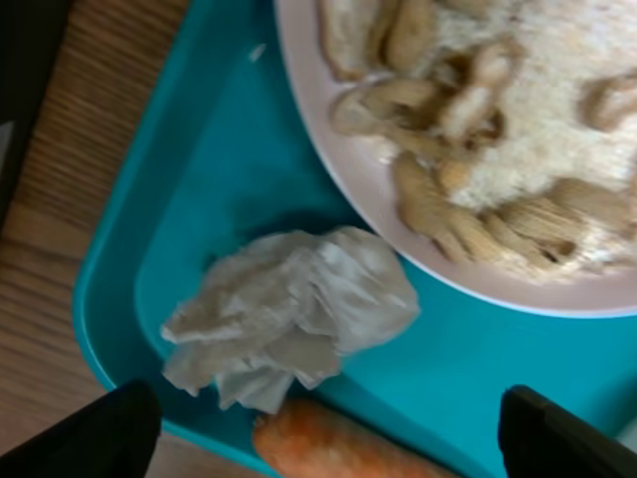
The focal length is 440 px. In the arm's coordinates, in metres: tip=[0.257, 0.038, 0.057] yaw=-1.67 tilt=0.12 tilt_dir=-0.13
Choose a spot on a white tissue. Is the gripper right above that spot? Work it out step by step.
White tissue: pixel (304, 300)
Going straight down, the gripper lands at: (327, 327)
Gap right in the picture: about -0.006 m
Gap up in the picture: about 0.009 m
Picture right, in the arm's axes = (cos(yaw), sin(yaw)) = (cos(-1.67), sin(-1.67)) = (-0.099, -0.995)
Picture up, in the arm's axes = (-sin(yaw), cos(yaw)) = (0.995, -0.099)
Move = gap right * picture right + gap up * picture up = -0.006 * (-0.099, -0.995) + 0.009 * (0.995, -0.099) = (0.010, 0.005) m
Goal = tip + move = (0.257, 0.038) + (0.010, 0.005) = (0.267, 0.043) m
Distance to move = sqrt(0.010^2 + 0.005^2) = 0.011 m
Lined up (within 0.02 m)? 0.011 < 0.02, so yes
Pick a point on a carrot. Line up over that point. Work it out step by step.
Carrot: pixel (319, 448)
Going straight down, the gripper lands at: (327, 327)
Gap right in the picture: about -0.003 m
Gap up in the picture: about -0.053 m
Picture right, in the arm's axes = (cos(yaw), sin(yaw)) = (cos(-1.67), sin(-1.67)) = (-0.099, -0.995)
Picture up, in the arm's axes = (-sin(yaw), cos(yaw)) = (0.995, -0.099)
Move = gap right * picture right + gap up * picture up = -0.003 * (-0.099, -0.995) + (-0.053) * (0.995, -0.099) = (-0.052, 0.008) m
Goal = tip + move = (0.257, 0.038) + (-0.052, 0.008) = (0.205, 0.046) m
Distance to move = sqrt((-0.052)^2 + 0.008^2) = 0.053 m
Lined up to begin with (within 0.02 m)? 0.053 >= 0.02, so no
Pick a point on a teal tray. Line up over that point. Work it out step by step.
Teal tray: pixel (225, 183)
Going straight down, the gripper lands at: (327, 327)
Gap right in the picture: about -0.034 m
Gap up in the picture: about 0.035 m
Picture right, in the arm's axes = (cos(yaw), sin(yaw)) = (cos(-1.67), sin(-1.67)) = (-0.099, -0.995)
Picture up, in the arm's axes = (-sin(yaw), cos(yaw)) = (0.995, -0.099)
Move = gap right * picture right + gap up * picture up = -0.034 * (-0.099, -0.995) + 0.035 * (0.995, -0.099) = (0.038, 0.030) m
Goal = tip + move = (0.257, 0.038) + (0.038, 0.030) = (0.295, 0.068) m
Distance to move = sqrt(0.038^2 + 0.030^2) = 0.048 m
Lined up to begin with (within 0.02 m)? 0.048 >= 0.02, so no
